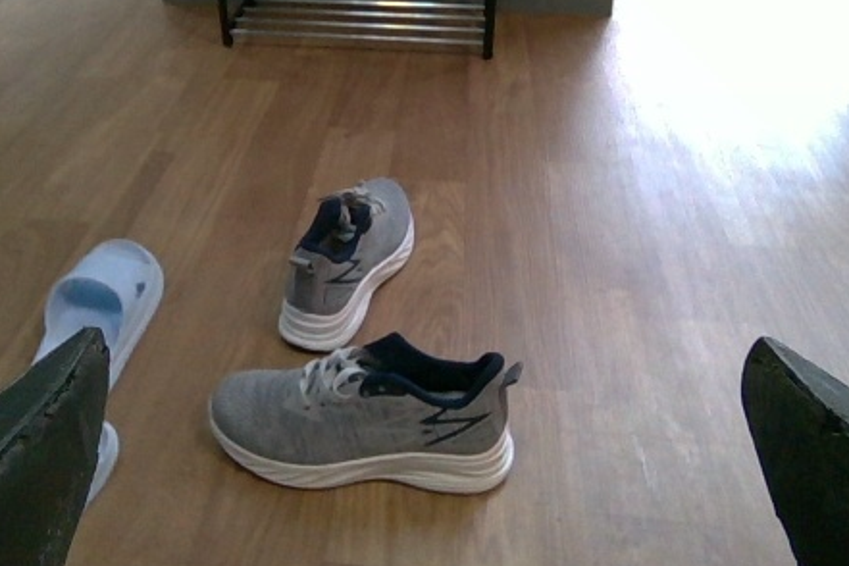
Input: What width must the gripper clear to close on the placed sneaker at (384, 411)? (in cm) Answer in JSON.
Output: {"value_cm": 11.0}
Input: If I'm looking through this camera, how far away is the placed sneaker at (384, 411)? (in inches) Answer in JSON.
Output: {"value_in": 24.5}
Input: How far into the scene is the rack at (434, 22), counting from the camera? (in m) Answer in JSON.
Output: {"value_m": 1.538}
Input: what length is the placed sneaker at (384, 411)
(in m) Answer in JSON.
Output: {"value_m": 0.256}
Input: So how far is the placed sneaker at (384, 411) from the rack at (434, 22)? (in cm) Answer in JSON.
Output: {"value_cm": 105.5}
